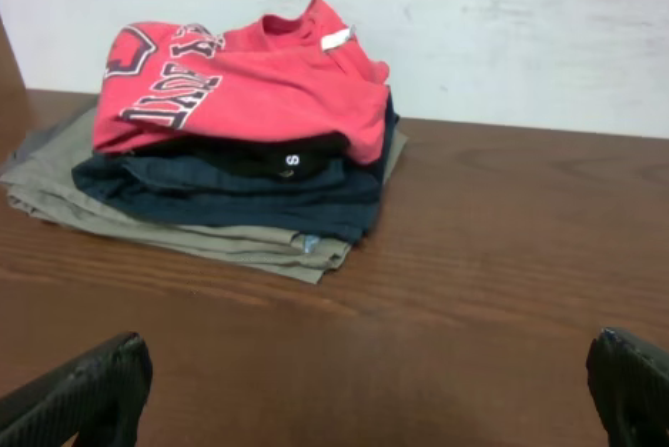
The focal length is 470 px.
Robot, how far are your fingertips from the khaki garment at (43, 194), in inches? about 15.3 inches
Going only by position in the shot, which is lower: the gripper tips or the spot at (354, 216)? the gripper tips
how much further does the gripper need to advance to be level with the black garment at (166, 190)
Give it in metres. about 0.246 metres
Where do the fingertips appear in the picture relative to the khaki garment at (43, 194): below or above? below
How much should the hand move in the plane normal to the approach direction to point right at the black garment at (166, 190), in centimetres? left by 15.7 centimetres, down by 8.3 centimetres
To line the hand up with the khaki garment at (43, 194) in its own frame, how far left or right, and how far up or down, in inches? left by 10.5 inches, down by 3.8 inches
